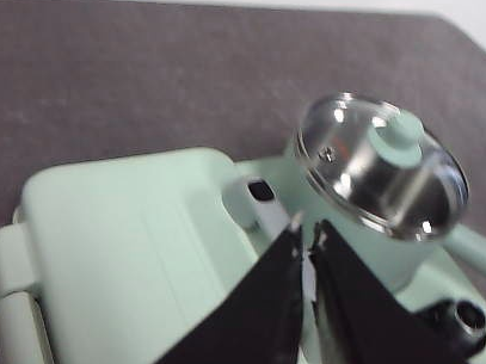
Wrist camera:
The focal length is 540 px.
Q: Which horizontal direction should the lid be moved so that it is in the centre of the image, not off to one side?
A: Left.
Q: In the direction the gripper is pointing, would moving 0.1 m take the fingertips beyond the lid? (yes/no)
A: No.
